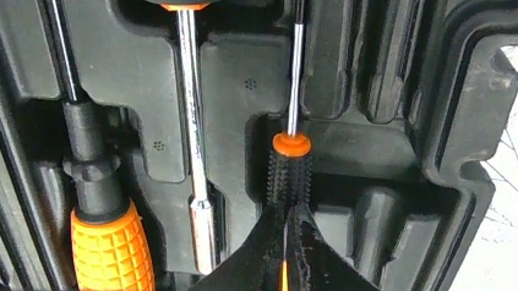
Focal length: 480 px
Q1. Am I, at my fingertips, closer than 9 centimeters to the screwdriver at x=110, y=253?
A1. Yes

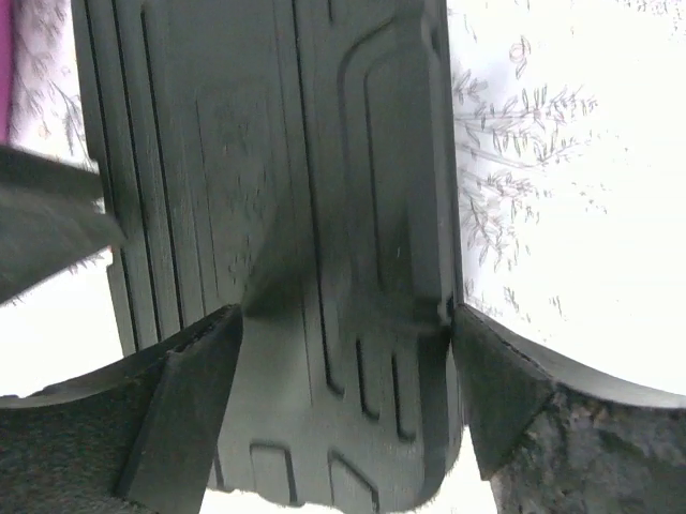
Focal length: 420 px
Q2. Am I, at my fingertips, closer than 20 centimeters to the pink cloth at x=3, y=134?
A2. No

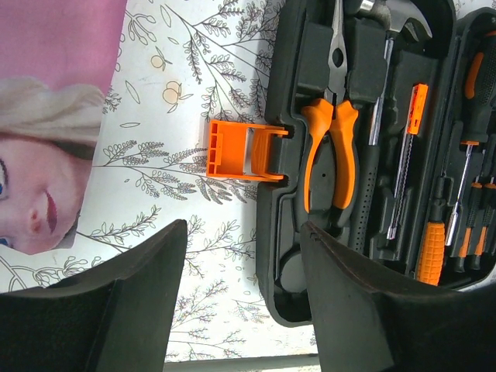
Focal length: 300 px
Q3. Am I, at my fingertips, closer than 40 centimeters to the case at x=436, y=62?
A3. Yes

